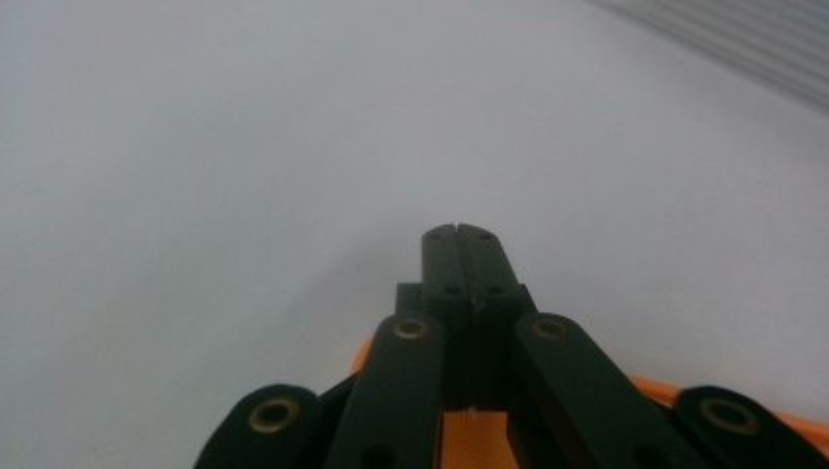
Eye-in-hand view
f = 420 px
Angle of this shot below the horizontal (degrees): 63
